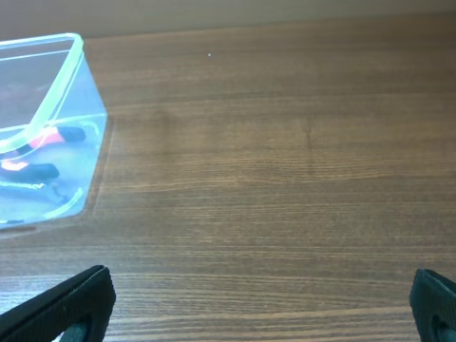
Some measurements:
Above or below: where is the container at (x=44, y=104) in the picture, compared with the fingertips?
above
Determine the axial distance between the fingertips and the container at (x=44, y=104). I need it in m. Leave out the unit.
0.169
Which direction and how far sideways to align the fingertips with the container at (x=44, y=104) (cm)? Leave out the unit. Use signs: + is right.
-17.4
